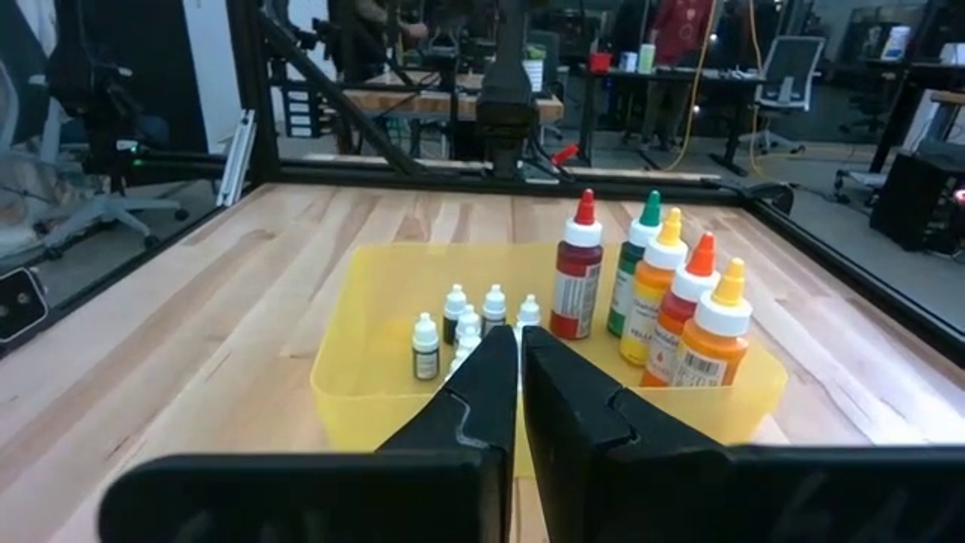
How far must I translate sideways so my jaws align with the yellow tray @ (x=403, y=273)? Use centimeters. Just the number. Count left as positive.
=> +7.2
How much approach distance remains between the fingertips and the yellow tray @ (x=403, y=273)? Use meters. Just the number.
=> 0.276
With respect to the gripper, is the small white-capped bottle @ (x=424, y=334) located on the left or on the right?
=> left
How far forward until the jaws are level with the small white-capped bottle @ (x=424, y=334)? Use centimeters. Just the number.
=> 20.5
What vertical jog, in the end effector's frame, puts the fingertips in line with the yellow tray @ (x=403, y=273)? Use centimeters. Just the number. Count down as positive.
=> +8.8
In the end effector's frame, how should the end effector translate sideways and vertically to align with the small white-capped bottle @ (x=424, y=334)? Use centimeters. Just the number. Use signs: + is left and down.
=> [+4.8, +10.5]
